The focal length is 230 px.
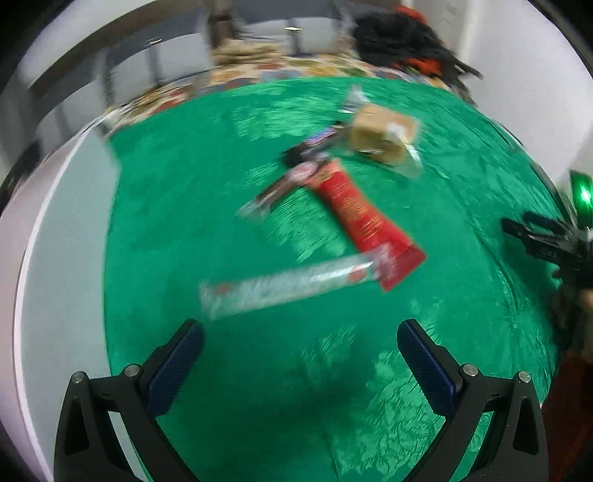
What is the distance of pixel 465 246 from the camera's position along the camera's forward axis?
0.639 ft

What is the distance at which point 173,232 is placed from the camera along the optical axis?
0.669 feet

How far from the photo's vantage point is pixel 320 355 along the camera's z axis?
151 millimetres

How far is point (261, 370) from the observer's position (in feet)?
0.477

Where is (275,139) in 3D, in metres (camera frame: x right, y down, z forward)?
(-0.032, -0.155, 0.280)

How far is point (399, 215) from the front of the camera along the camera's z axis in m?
0.213

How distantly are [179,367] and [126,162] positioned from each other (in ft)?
1.211

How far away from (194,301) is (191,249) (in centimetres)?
5.1

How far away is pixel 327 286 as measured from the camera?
0.558 ft

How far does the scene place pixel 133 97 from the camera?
0.678 metres

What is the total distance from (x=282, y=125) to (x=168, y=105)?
58.0 centimetres

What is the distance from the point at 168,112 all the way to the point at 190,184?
0.292m

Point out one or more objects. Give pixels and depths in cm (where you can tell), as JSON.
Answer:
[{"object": "small dark bar", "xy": [315, 142], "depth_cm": 24.7}, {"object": "pale board", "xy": [55, 259]}, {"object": "wrapped bread", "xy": [381, 135], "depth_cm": 21.9}, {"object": "green bedspread", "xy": [185, 185], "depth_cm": 23.8}, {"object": "clear jelly strip", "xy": [285, 287]}, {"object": "red sachet", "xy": [361, 215], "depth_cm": 18.7}]

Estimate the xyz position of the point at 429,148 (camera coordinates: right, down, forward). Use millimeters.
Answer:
(198, -161, 280)

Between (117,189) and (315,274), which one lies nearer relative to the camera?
(315,274)

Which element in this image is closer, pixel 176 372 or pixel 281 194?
pixel 176 372

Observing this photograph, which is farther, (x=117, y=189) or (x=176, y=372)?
(x=117, y=189)

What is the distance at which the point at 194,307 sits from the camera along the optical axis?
0.167 metres
